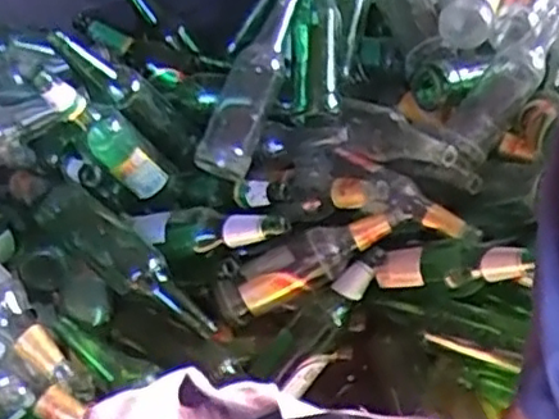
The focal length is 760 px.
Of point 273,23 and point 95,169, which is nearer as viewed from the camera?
point 95,169

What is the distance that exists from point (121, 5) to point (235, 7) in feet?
0.818

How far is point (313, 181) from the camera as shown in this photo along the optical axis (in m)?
0.990

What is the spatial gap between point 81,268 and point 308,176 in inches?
12.06

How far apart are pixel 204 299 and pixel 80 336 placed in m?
0.167

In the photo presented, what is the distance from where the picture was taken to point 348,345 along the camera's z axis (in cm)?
98.8

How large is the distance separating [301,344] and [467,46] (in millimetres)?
447

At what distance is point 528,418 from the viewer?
380mm

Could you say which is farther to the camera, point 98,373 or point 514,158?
point 514,158

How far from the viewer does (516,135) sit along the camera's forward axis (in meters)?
1.015

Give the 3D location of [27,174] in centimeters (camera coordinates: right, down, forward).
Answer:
(-32.3, -4.5, 97.5)

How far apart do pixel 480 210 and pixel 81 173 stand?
0.536m

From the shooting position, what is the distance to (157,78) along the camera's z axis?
1045mm

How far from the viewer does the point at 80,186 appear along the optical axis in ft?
3.028

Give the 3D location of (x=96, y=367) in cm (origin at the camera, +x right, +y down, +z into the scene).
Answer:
(-21.6, 18.6, 90.4)

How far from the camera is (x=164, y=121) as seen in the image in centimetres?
103.4

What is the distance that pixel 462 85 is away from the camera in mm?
1015

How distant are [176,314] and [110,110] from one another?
0.257 meters

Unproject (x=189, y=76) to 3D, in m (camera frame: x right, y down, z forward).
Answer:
(-0.125, -0.184, 1.046)

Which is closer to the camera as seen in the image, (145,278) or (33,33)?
(145,278)

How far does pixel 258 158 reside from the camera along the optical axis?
1.004 meters
